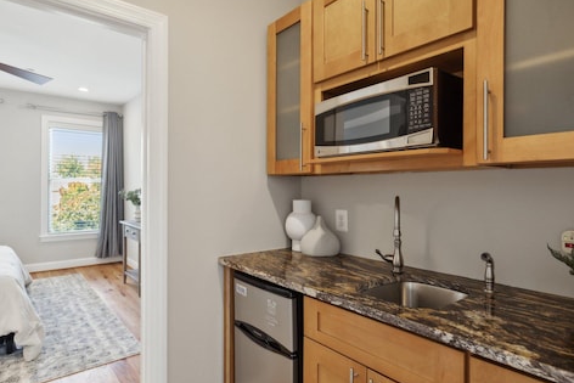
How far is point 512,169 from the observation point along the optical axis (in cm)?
143

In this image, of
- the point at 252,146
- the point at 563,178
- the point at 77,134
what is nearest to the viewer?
the point at 563,178

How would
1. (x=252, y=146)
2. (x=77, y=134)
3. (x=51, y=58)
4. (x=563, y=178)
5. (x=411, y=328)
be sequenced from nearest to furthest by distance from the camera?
(x=411, y=328), (x=563, y=178), (x=252, y=146), (x=51, y=58), (x=77, y=134)

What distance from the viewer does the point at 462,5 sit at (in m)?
1.24

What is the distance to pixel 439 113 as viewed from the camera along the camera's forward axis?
4.18ft

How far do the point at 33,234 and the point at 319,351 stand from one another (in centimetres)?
538

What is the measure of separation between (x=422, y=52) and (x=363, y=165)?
0.52 metres

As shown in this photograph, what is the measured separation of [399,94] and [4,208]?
5.69 meters

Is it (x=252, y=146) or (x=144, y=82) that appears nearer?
(x=144, y=82)

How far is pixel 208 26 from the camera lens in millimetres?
1911

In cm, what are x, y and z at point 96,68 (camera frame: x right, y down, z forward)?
(-229, -147, 404)

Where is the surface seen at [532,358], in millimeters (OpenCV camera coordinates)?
(578, 395, 831)

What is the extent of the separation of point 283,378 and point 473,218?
43.2 inches

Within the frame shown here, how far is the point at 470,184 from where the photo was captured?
1.57 meters

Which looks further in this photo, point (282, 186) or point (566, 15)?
point (282, 186)

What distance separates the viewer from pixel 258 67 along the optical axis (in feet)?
6.97

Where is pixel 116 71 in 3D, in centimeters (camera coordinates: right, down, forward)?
(-210, -148, 415)

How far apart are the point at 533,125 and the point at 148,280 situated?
1697 millimetres

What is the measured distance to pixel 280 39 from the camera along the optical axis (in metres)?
2.06

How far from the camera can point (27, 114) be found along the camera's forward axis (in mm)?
4976

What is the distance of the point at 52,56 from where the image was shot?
3655 millimetres

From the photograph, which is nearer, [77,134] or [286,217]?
[286,217]

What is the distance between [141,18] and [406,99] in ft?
4.27
